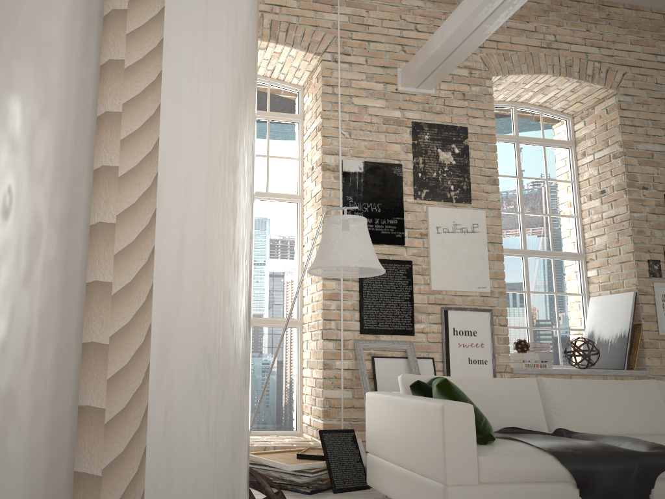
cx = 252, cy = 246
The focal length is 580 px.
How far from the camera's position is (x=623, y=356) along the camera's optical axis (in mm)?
5556

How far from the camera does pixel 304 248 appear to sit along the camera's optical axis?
5774 mm

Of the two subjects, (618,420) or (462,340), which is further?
(462,340)

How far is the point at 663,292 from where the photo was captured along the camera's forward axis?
18.8 feet

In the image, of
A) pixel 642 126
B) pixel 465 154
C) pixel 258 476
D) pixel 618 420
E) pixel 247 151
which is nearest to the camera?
pixel 247 151

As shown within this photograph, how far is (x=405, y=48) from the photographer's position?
18.8 ft

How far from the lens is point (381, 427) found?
11.9ft

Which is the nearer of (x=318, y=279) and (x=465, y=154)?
(x=318, y=279)

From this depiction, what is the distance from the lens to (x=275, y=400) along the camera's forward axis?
18.2 feet

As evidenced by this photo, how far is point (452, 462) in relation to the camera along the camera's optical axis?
285cm

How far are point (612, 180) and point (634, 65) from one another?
1286mm

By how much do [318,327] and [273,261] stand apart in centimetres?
94

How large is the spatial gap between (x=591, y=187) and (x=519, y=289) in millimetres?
1408

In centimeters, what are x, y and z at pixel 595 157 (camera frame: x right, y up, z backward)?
(375, 97, -634)

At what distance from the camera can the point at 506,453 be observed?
2.95m

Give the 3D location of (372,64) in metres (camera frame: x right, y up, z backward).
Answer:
(1.16, 1.76, -5.62)

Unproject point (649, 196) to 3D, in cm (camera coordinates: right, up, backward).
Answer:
(405, 51, -591)

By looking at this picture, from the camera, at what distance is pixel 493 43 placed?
592cm

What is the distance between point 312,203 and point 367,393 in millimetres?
2212

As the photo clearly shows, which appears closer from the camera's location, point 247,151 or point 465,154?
point 247,151

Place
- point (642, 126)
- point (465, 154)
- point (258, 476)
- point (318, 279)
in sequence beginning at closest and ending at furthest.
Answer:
1. point (258, 476)
2. point (318, 279)
3. point (465, 154)
4. point (642, 126)

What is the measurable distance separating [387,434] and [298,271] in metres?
2.46

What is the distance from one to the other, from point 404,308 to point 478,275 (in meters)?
0.81
